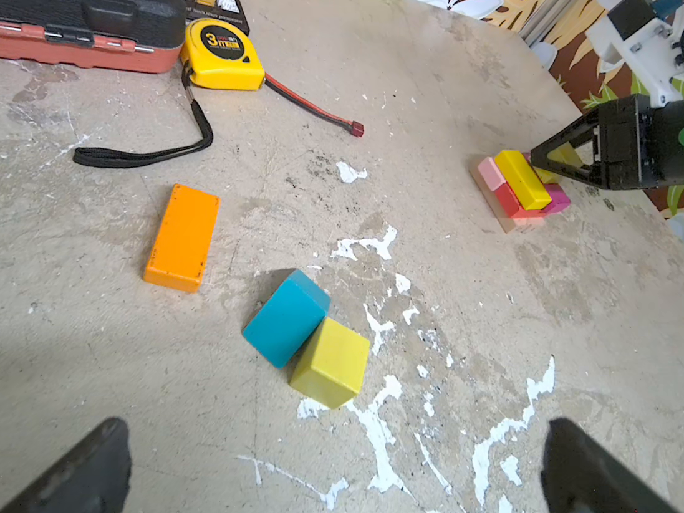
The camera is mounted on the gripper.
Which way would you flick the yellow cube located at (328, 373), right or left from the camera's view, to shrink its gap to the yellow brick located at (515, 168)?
right

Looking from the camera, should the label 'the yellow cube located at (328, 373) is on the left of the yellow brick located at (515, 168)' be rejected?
no

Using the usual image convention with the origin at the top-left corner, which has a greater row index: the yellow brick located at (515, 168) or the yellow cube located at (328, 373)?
the yellow cube

